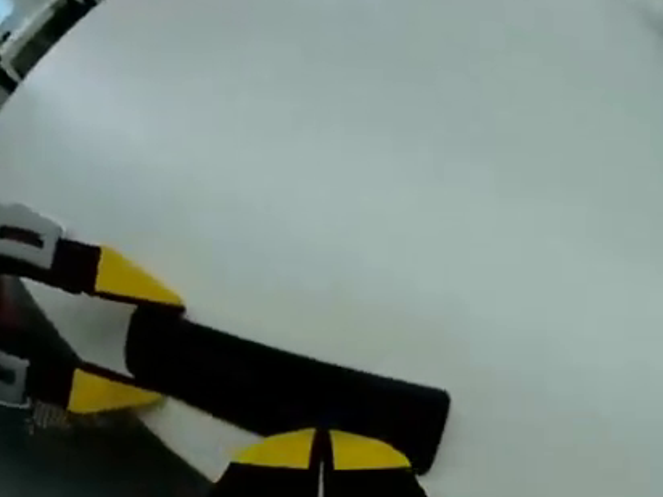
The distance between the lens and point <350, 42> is 22.8 cm.
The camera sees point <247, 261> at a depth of 17.0 cm.
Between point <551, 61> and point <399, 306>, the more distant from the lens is point <551, 61>.
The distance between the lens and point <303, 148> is 19.2 cm.
